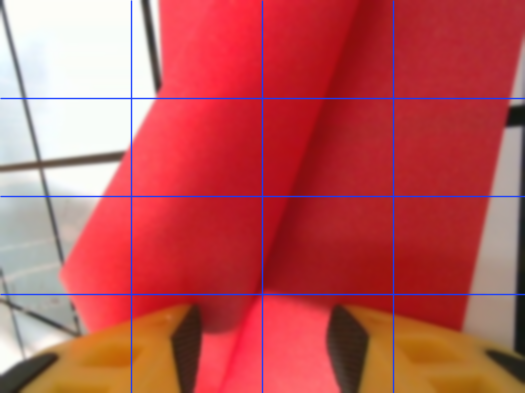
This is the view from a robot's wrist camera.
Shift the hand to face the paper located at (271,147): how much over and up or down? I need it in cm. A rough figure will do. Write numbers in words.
Zero centimetres to the right, then five centimetres up.
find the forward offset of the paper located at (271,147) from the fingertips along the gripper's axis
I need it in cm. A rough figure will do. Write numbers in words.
One centimetre.
